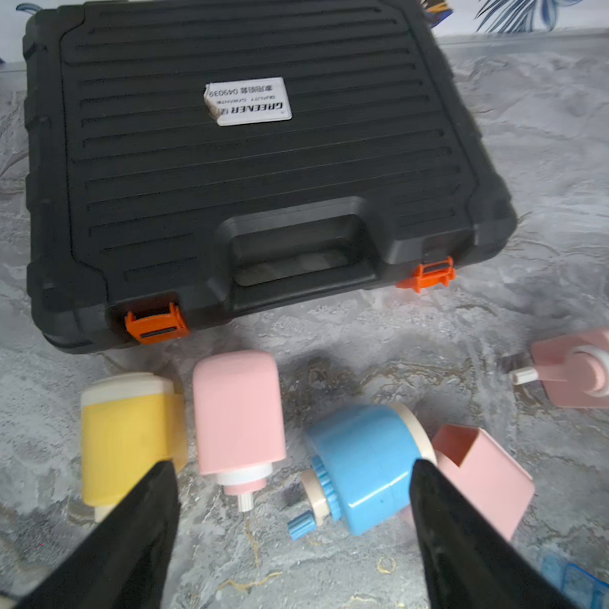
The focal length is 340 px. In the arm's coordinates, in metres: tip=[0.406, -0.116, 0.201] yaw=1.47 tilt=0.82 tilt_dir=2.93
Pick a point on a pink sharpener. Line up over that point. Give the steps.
Pink sharpener: pixel (239, 430)
Going straight down, the gripper lands at: (274, 449)
Offset right in the image ≈ -0.021 m
Offset up in the image ≈ 0.010 m
Image right, in the arm's axes = (cos(yaw), sin(yaw)) = (cos(1.47), sin(1.47)) = (0.101, 0.995)
Image up, in the arm's axes = (-sin(yaw), cos(yaw)) = (-0.995, 0.101)
Move = offset right * image right + offset up * image up = -0.021 * (0.101, 0.995) + 0.010 * (-0.995, 0.101) = (-0.012, -0.020) m
New position = tip + move = (0.406, -0.116) + (-0.012, -0.020) = (0.394, -0.136) m
Length of the move = sqrt((-0.012)^2 + (-0.020)^2) = 0.023 m
Already lined up (within 0.02 m)? 0.023 >= 0.02, so no
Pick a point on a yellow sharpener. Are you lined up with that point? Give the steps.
Yellow sharpener: pixel (135, 426)
Going straight down, the gripper lands at: (274, 449)
Offset right in the image ≈ -0.080 m
Offset up in the image ≈ 0.013 m
Image right, in the arm's axes = (cos(yaw), sin(yaw)) = (cos(1.47), sin(1.47)) = (0.101, 0.995)
Image up, in the arm's axes = (-sin(yaw), cos(yaw)) = (-0.995, 0.101)
Move = offset right * image right + offset up * image up = -0.080 * (0.101, 0.995) + 0.013 * (-0.995, 0.101) = (-0.021, -0.078) m
New position = tip + move = (0.406, -0.116) + (-0.021, -0.078) = (0.385, -0.194) m
Length of the move = sqrt((-0.021)^2 + (-0.078)^2) = 0.081 m
Lined up (within 0.02 m)? 0.081 >= 0.02, so no
